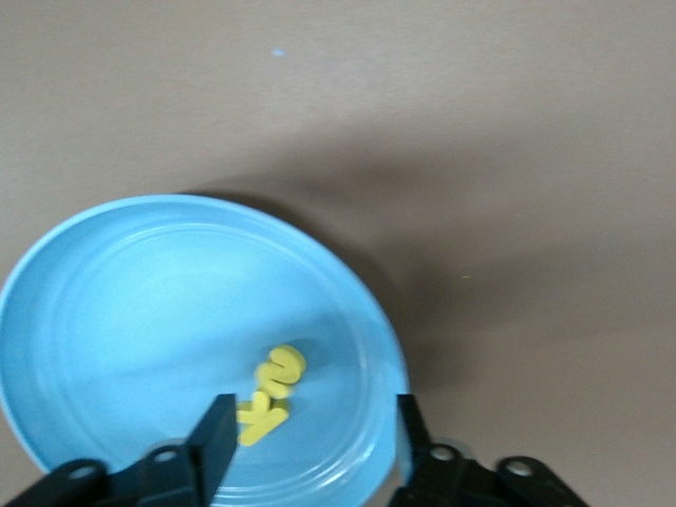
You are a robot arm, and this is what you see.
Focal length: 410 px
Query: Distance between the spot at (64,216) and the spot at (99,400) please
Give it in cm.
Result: 9.8 cm.
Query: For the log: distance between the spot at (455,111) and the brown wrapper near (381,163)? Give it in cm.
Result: I can't tell, because I don't see any brown wrapper.
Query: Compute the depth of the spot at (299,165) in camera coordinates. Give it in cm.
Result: 18.2 cm.
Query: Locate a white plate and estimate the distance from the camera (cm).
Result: The camera can't see the white plate from here.
